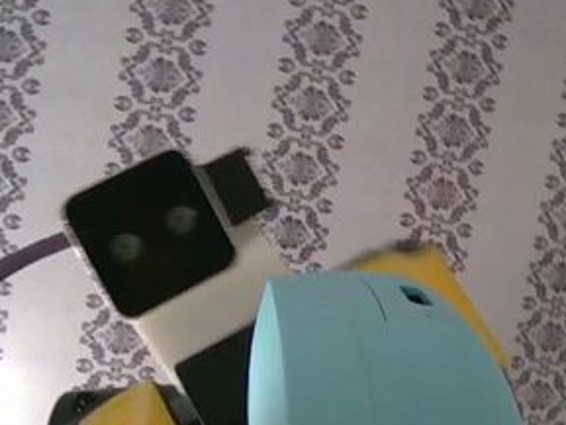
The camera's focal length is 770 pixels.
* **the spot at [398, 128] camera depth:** 28 inches
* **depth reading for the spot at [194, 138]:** 28 inches
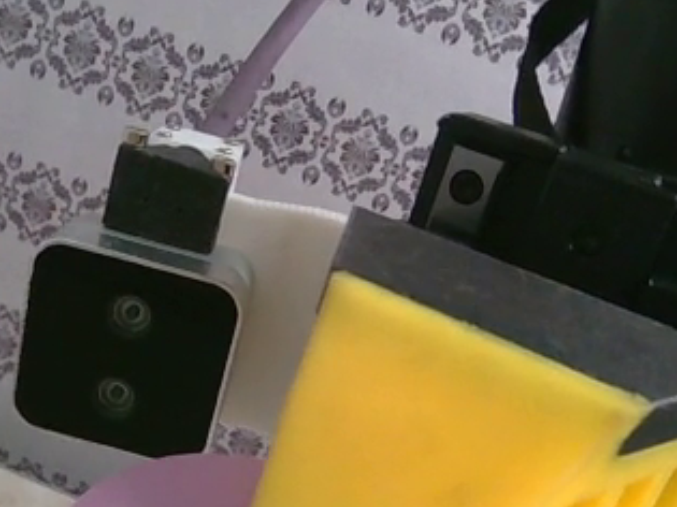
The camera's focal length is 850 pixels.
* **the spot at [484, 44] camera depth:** 26 inches
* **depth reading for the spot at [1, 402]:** 29 inches
